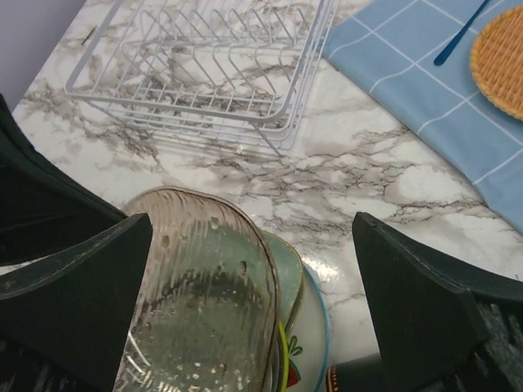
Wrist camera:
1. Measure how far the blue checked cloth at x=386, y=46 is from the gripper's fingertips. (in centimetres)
~41.8 centimetres
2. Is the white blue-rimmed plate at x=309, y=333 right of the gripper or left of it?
right
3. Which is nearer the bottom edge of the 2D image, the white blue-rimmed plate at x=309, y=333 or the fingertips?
the white blue-rimmed plate at x=309, y=333
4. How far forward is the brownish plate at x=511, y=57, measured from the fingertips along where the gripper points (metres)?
~0.283 metres
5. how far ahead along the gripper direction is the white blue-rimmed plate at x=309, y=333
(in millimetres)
~24 millimetres
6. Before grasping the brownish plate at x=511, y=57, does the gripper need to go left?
no
